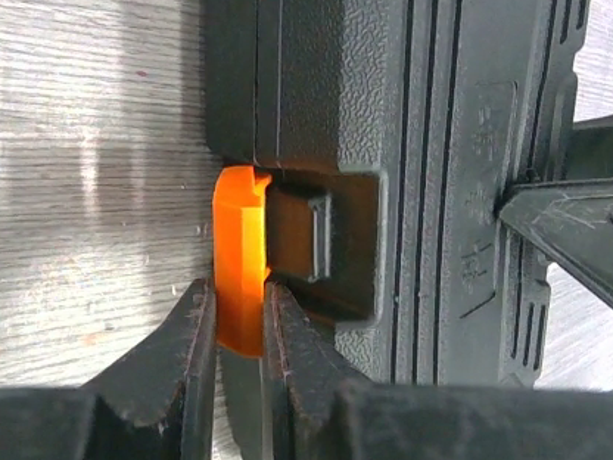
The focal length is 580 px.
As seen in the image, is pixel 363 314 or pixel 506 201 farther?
pixel 506 201

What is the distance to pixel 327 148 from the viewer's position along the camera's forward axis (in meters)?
0.14

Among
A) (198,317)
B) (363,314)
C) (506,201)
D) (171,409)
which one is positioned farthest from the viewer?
(506,201)

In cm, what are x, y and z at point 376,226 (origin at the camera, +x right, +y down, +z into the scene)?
(1.7, -0.1, 14.9)

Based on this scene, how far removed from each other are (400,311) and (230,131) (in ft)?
0.23

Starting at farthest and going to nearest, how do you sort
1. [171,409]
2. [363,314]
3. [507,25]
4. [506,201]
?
[506,201] > [507,25] > [363,314] > [171,409]

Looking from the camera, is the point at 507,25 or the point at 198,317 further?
the point at 507,25

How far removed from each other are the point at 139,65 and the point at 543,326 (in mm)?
202

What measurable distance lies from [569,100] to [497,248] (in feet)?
0.22

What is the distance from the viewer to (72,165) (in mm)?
157

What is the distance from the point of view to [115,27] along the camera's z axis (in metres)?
0.16

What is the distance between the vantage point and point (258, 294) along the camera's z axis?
0.14m

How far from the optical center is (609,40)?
431 mm

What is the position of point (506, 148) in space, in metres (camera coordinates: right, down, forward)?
(0.066, -0.027, 0.202)

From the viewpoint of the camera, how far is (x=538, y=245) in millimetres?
210

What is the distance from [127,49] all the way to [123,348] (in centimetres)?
9.3

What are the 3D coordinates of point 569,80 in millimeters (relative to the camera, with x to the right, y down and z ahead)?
(97, -56, 226)

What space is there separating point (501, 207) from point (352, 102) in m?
0.09

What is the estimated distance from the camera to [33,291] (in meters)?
0.15

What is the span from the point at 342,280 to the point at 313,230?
1.7cm

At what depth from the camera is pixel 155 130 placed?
0.571ft

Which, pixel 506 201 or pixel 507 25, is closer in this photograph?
pixel 507 25

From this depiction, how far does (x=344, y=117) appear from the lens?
0.14 m
